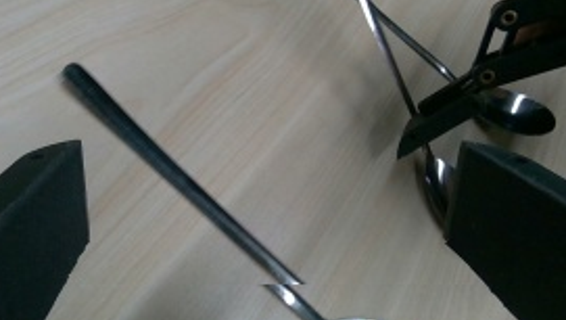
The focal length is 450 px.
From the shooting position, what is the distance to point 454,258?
215 millimetres

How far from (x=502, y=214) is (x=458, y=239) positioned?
0.015 m

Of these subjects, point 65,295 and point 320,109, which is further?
point 320,109

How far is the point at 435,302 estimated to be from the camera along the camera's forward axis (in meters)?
0.198

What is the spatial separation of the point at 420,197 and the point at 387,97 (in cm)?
5.7

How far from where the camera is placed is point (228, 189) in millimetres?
176

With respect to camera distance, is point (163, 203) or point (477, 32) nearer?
point (163, 203)

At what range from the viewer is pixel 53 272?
0.259ft

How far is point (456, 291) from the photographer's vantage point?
0.206 meters

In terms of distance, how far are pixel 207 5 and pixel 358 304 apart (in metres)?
0.150

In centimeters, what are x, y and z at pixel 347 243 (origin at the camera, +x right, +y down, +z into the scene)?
(2.5, 3.4, 19.1)

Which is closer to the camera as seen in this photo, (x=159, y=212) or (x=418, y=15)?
(x=159, y=212)

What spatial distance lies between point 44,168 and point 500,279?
8.5 cm

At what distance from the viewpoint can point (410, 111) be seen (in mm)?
235

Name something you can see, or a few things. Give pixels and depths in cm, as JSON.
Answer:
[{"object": "black-handled spoon", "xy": [203, 197], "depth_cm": 16.8}]

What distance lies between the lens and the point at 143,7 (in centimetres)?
19.6

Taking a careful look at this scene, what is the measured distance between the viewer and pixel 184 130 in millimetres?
178

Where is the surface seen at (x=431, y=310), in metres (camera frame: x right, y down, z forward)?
(0.059, 0.061, 0.195)
